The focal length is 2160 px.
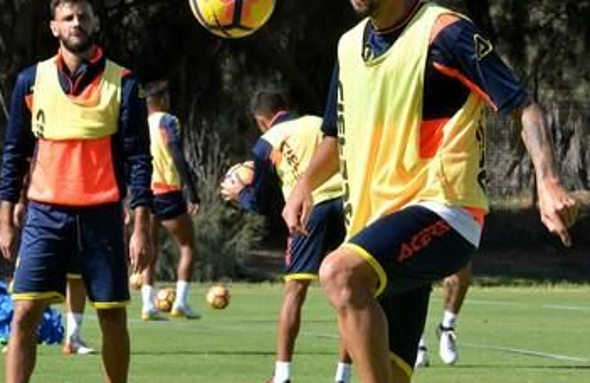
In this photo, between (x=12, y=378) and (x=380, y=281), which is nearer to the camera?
(x=380, y=281)

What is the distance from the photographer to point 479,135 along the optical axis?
7.84 meters

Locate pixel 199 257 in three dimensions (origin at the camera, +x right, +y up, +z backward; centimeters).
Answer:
(-166, -115, -3746)

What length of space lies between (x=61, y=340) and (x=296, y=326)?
20.2 ft

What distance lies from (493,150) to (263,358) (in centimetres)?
3124

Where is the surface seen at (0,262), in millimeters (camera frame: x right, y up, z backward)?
(-5515, -1341, -40651)

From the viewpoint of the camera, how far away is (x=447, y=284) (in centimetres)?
1831

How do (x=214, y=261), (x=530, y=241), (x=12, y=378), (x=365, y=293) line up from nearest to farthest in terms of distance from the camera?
(x=365, y=293)
(x=12, y=378)
(x=214, y=261)
(x=530, y=241)

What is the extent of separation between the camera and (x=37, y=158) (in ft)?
39.2

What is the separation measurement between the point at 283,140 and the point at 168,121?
294 inches

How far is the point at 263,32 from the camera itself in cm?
4170

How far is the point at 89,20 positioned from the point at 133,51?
1263 inches

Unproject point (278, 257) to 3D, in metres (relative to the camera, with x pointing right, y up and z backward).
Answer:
(-0.33, -1.29, -41.99)

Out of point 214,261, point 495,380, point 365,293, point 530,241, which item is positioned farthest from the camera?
point 530,241

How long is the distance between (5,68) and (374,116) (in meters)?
35.7

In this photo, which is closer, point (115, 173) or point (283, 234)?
point (115, 173)

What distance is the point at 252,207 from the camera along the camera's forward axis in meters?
16.1

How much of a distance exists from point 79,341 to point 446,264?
12.4m

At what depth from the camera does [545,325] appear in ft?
83.0

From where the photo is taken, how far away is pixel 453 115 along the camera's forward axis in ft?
25.6

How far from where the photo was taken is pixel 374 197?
7.82 metres

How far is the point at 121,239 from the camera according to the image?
11.8 metres

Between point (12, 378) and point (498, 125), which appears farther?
point (498, 125)
